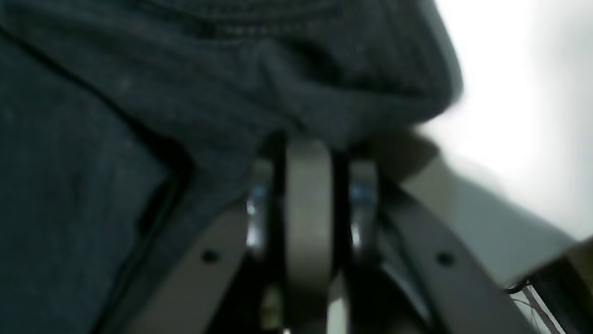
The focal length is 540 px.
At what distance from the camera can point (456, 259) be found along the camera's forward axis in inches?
3.18

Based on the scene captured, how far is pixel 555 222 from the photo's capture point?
11.3cm

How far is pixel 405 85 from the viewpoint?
4.45 inches

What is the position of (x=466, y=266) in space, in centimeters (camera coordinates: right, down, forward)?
(2.6, 1.5, 7.9)

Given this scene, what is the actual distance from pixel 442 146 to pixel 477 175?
10mm

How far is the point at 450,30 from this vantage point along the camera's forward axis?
11.4cm

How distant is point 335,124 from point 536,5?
0.046 meters

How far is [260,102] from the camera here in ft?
0.419

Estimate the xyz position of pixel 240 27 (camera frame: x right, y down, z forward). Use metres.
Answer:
(-0.013, -0.032, 0.129)

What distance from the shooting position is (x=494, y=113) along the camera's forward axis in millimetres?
115

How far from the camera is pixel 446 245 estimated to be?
0.084 metres

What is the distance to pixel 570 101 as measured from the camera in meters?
0.107

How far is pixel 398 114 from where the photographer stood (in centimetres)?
11.2

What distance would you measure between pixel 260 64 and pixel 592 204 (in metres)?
0.078

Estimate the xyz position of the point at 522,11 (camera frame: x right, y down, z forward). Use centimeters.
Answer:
(4.5, -3.1, 10.8)
